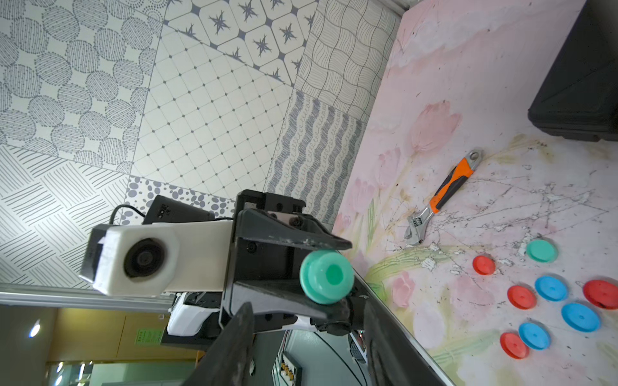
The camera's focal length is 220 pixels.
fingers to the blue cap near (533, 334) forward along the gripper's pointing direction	10cm
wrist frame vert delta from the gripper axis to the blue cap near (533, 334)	down by 18cm
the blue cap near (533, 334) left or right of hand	right
